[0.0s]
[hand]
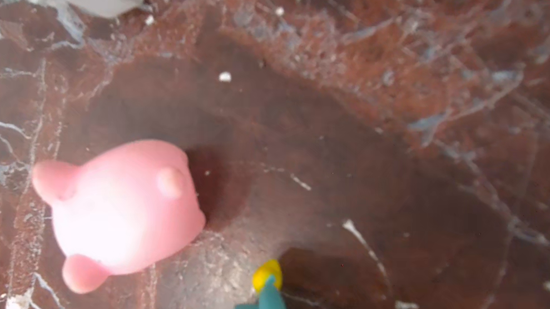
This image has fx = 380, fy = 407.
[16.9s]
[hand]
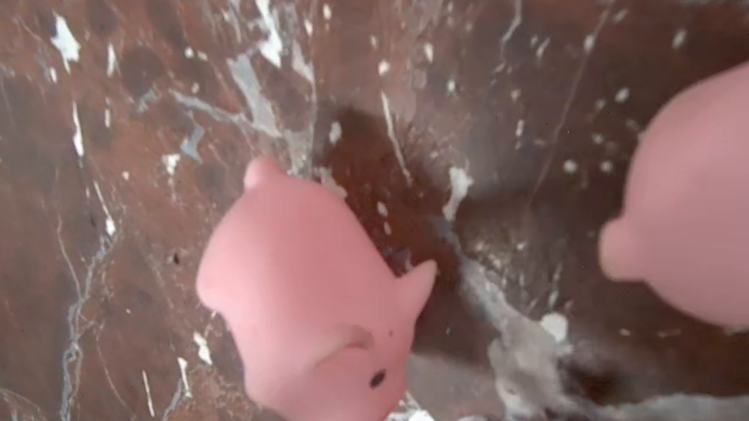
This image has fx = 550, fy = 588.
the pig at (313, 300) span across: 40 mm
